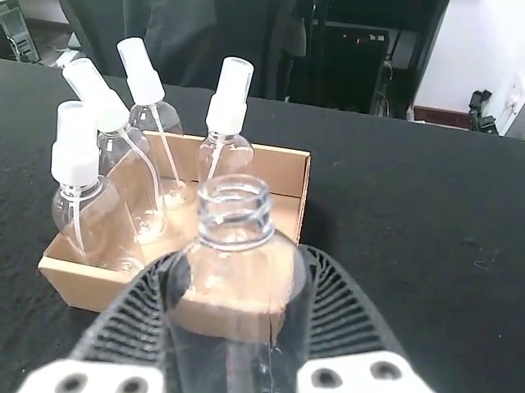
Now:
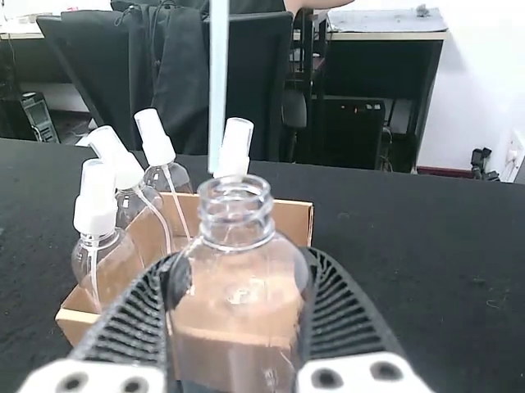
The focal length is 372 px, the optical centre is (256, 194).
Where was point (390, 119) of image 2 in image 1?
[393, 53]
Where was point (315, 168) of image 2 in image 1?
[313, 110]
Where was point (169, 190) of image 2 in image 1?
[157, 130]
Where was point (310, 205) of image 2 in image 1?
[307, 155]
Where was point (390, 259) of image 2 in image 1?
[383, 214]
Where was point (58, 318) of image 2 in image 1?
[41, 266]
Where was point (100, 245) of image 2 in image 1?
[82, 195]
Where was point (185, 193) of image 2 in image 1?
[175, 134]
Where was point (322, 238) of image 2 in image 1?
[317, 188]
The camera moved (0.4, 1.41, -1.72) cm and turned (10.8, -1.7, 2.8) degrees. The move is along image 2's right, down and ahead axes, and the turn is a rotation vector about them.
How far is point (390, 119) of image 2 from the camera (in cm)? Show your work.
Match in image 1: (393, 53)
Lens distortion: small
With the camera's turn undone = (393, 53) rotated by (-10.8, 1.7, -2.8) degrees = (393, 121)
Disparity in x = 393 - 390 = 3 px, too small to triangulate
Depth ≈ 182.1 cm
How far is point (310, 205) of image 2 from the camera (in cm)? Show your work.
Match in image 1: (307, 155)
Lens distortion: small
With the camera's turn undone = (307, 155) rotated by (-10.8, 1.7, -2.8) degrees = (318, 223)
Disparity in y = 223 - 205 = 18 px
Pixels from centre = 223 - 194 = 29 px
Depth = (focal length · move down - pixels from centre · move ahead) / disparity = (372 · 1.41 - 29 · (-1.72)) / 18 = (524.52 - (-49.88)) / 18 = 574.4 / 18 = 31.9 cm
